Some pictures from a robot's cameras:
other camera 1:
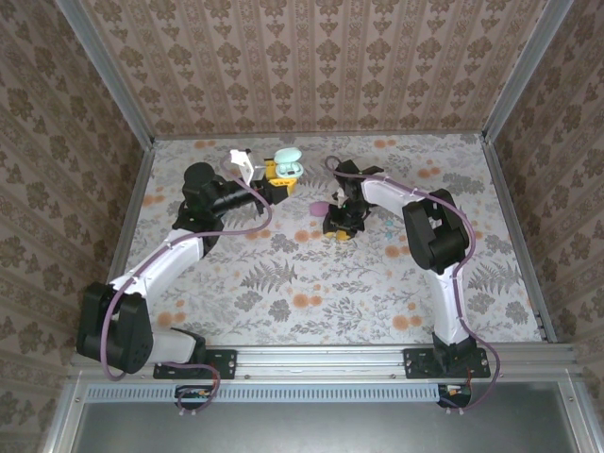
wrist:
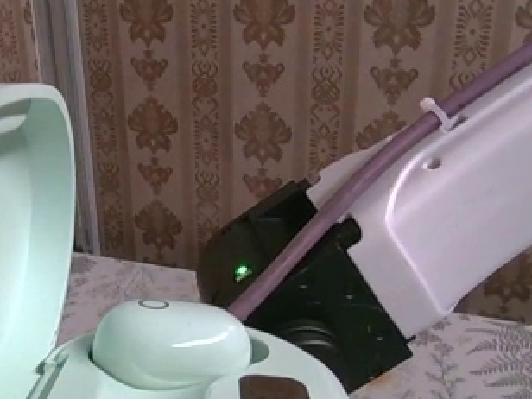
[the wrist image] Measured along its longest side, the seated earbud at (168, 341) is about 20 millimetres.
